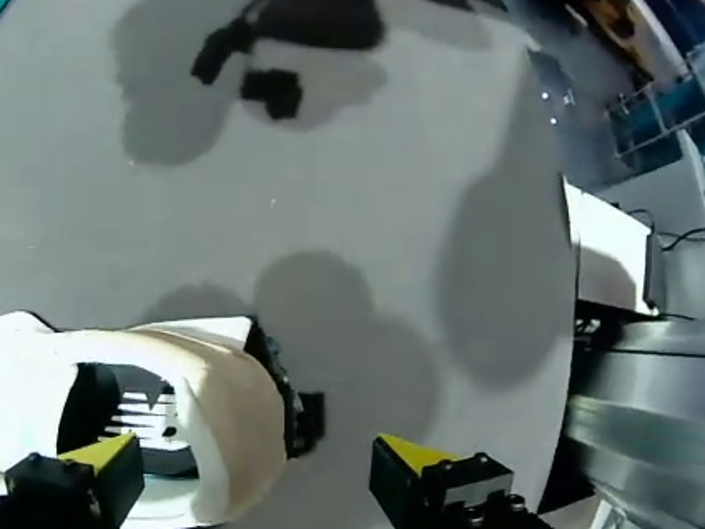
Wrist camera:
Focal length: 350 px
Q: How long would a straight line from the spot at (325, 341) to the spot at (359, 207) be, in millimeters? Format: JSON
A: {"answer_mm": 88}
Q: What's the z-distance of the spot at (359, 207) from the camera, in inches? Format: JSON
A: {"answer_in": 8.9}
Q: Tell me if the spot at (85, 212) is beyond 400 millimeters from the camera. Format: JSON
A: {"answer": false}
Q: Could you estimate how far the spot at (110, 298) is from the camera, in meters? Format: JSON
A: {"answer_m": 0.178}
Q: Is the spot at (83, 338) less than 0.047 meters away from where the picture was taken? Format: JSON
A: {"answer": false}
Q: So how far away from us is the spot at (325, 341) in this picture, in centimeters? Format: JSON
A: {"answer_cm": 20.7}
